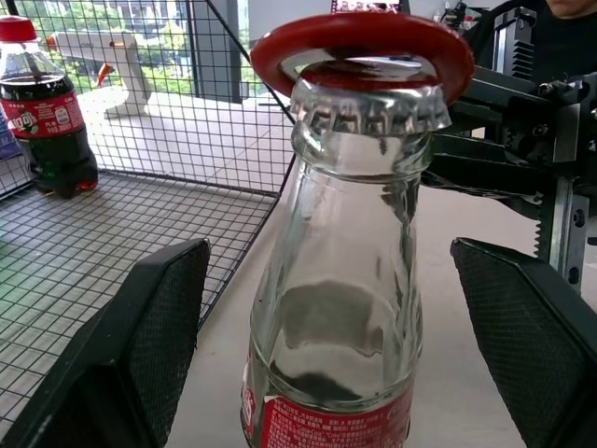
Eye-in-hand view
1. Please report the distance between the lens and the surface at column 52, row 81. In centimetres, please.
The surface at column 52, row 81 sits 29.9 centimetres from the camera.
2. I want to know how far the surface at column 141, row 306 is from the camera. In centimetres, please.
The image puts the surface at column 141, row 306 at a depth of 6.4 centimetres.
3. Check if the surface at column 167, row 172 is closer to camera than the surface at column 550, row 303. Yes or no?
No
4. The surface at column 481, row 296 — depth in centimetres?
The surface at column 481, row 296 lies at roughly 8.7 centimetres from the camera.
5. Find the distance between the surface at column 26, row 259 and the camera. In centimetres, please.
The camera sees the surface at column 26, row 259 at a depth of 27.7 centimetres.
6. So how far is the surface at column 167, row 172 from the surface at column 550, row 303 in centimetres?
The distance separating the surface at column 167, row 172 and the surface at column 550, row 303 is roughly 39.0 centimetres.
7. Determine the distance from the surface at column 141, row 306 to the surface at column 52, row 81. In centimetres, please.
In the real scene, the surface at column 141, row 306 and the surface at column 52, row 81 are separated by 32.2 centimetres, point to point.
